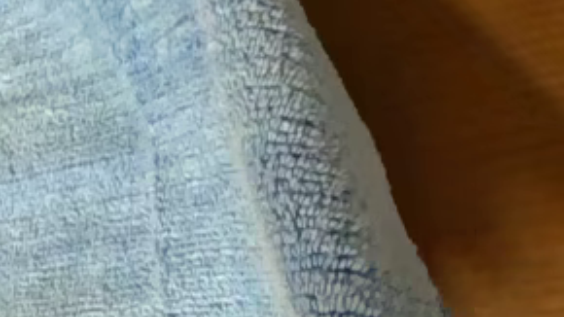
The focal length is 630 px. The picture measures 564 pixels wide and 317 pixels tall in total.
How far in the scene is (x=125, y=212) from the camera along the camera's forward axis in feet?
0.714

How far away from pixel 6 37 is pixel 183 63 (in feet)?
0.259

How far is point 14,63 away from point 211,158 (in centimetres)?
8.9

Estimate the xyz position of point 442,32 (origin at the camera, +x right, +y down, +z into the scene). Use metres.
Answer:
(0.048, -0.038, 0.187)

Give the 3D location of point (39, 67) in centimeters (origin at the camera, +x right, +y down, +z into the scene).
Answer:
(-8.2, -3.1, 23.6)

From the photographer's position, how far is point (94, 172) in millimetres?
224

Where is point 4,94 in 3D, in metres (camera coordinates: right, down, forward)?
(-0.096, -0.022, 0.242)

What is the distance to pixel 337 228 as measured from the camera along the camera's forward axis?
120 mm

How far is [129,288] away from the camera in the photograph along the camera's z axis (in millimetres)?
213

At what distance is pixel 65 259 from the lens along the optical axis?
0.226m

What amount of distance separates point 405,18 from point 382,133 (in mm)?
35

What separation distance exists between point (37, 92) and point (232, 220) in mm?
90

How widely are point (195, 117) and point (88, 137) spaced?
4.5cm

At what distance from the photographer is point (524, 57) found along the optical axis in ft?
0.577

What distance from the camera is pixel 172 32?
0.204m

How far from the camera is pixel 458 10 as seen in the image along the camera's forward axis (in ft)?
0.610

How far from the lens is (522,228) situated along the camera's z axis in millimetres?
169
